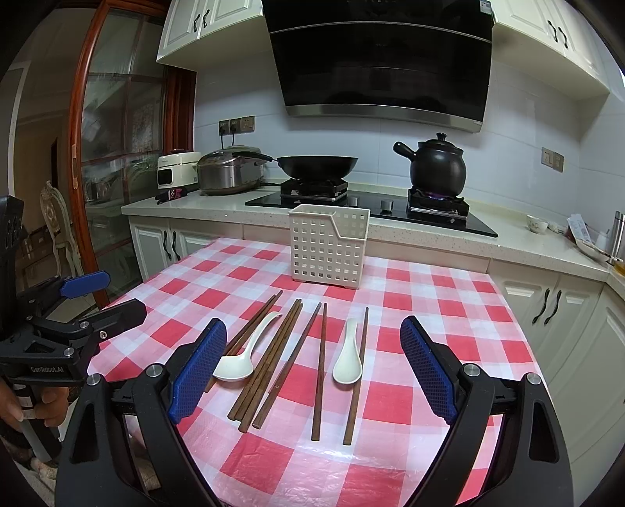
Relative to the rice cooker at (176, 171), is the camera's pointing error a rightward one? yes
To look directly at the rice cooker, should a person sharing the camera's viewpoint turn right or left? left
